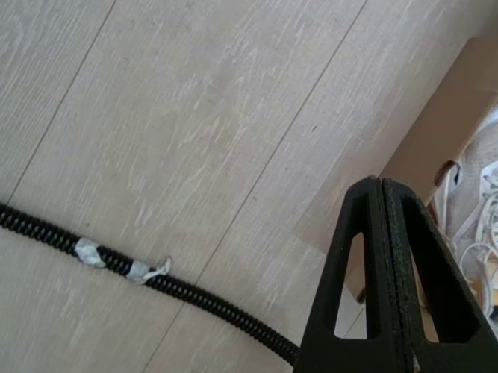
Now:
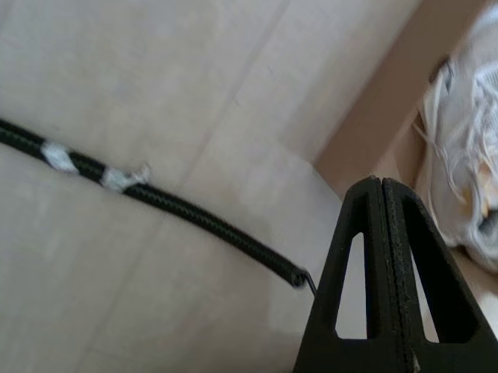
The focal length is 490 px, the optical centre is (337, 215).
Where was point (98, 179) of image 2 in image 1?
[122, 271]
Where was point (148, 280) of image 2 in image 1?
[166, 366]
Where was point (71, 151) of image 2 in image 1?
[99, 245]
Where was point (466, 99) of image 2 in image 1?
[474, 192]
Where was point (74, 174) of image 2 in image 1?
[101, 267]
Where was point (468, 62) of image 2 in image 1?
[474, 158]
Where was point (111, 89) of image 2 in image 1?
[139, 189]
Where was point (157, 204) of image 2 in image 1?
[176, 293]
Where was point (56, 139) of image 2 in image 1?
[87, 236]
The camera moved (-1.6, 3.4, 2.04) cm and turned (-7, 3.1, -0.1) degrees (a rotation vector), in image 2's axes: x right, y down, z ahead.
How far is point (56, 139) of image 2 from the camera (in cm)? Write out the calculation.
In image 1: (87, 236)
Lens distortion: small
Without the rotation = (87, 236) rotated by (7, -3.1, 0.1) degrees = (52, 175)
Shift in y = 175 − 139 = 36 px
Pixels from centre = 175 − 215 = -40 px
Depth = (focal length × move down − pixels from centre × move ahead) ÷ shift = (490 × 3.4 − (-40) × 2.04) ÷ 36 = (1666 − (-81.6)) ÷ 36 = 1747.6 ÷ 36 = 48.5 cm
